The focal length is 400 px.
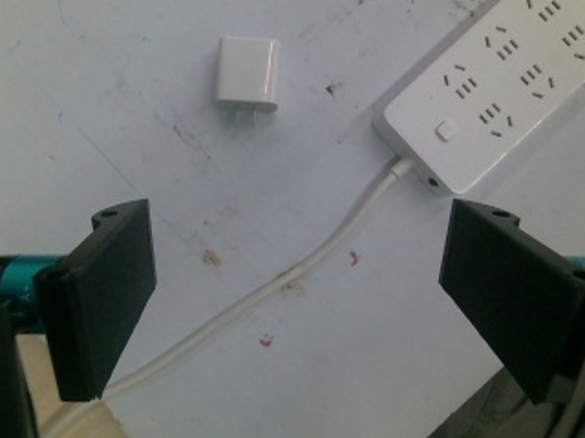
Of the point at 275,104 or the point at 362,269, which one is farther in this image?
the point at 362,269

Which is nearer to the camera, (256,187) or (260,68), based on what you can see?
(260,68)

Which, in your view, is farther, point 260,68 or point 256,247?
point 256,247

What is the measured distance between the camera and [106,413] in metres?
0.305

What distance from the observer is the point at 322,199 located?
0.319 m

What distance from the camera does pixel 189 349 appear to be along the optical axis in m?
0.309

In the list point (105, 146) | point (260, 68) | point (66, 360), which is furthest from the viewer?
point (105, 146)

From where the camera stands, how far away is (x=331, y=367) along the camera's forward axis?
12.53 inches

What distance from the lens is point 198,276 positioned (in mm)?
312

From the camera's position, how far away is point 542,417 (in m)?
0.329

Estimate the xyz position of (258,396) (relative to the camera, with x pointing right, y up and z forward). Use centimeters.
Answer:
(-2.7, -14.2, 31.4)

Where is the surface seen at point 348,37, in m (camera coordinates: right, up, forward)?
(0.044, 0.147, 0.323)

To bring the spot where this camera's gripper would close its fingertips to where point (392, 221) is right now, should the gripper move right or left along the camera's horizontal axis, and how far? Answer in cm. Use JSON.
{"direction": "right", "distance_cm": 7.8}

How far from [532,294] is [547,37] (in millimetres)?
302

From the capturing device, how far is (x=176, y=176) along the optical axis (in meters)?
0.312

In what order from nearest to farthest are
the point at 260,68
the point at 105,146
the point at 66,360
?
the point at 66,360 < the point at 260,68 < the point at 105,146

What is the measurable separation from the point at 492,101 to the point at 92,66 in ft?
1.016

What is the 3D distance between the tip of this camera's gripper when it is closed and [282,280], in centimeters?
20.5

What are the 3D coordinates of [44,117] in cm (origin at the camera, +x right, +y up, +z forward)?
(-20.0, 8.2, 30.5)

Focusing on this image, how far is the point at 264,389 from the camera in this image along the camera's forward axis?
12.37 inches

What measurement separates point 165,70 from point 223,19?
0.063 m

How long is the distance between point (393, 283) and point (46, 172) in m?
0.292

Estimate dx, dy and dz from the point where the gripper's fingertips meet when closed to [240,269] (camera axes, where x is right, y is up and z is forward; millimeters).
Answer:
(-43, -32, 200)

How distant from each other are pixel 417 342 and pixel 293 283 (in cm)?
11.0

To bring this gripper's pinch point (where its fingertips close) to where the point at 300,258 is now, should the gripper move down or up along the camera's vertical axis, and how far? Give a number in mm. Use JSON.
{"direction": "down", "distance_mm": 24}

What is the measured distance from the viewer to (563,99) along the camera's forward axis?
305 mm

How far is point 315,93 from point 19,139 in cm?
24.2
